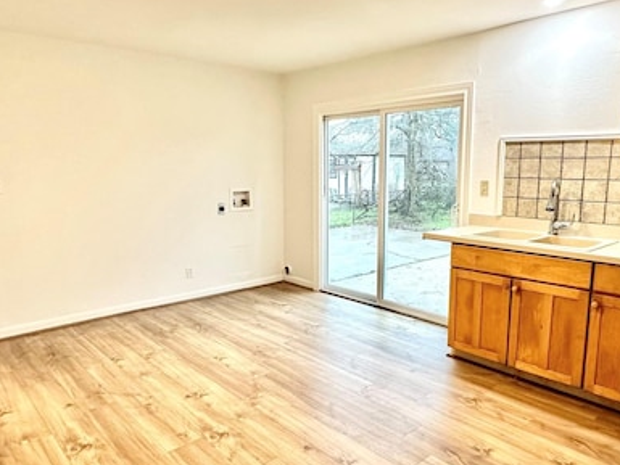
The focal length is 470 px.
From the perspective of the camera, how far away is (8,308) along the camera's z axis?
3.87 m

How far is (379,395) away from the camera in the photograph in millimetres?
2875

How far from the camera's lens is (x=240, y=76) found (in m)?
5.09

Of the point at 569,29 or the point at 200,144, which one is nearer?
the point at 569,29

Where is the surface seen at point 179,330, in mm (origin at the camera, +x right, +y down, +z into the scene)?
(-1110, 840, 4043)

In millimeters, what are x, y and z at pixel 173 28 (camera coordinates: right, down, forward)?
(-1025, -1531, 3613)

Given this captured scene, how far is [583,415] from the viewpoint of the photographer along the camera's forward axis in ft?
8.66

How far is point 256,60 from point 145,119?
1.22 metres

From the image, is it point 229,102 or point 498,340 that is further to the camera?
point 229,102

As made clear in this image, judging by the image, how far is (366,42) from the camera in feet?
13.1

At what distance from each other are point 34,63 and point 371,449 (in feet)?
12.4

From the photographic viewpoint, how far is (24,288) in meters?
3.93

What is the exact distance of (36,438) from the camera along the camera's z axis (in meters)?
2.47

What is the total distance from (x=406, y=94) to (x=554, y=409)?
108 inches

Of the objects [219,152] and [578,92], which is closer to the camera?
[578,92]

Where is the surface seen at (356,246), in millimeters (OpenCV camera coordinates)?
(502, 159, 5067)

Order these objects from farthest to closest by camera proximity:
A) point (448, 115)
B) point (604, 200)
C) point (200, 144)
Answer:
point (200, 144), point (448, 115), point (604, 200)

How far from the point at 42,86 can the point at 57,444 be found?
2.82m

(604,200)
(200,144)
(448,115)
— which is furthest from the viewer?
(200,144)

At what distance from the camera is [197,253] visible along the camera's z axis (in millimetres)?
4961

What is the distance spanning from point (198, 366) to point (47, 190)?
2000 mm

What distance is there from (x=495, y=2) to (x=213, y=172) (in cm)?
305

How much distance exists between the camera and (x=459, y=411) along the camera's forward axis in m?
2.68
